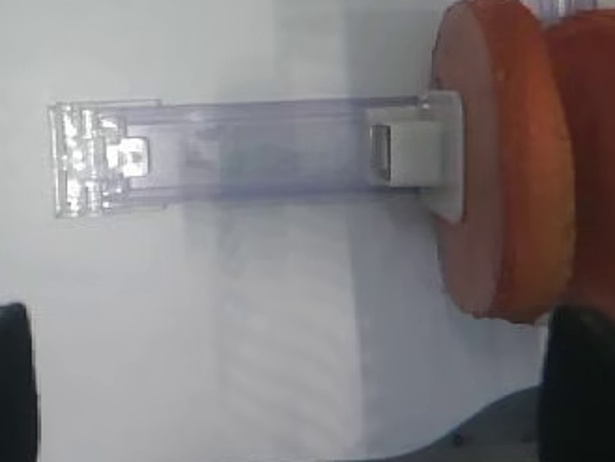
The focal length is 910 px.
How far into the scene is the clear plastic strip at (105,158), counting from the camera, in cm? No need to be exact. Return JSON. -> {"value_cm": 32}
